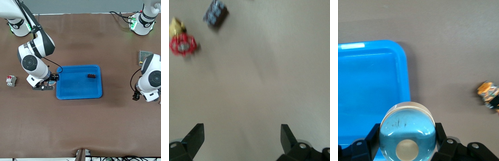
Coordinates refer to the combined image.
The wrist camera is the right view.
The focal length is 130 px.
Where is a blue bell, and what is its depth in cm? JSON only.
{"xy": [407, 128], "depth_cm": 11.7}
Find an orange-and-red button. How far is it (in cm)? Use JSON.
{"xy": [496, 101], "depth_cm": 25.0}
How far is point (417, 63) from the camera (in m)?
0.27
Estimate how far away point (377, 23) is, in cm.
25.1
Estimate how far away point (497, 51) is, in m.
0.26
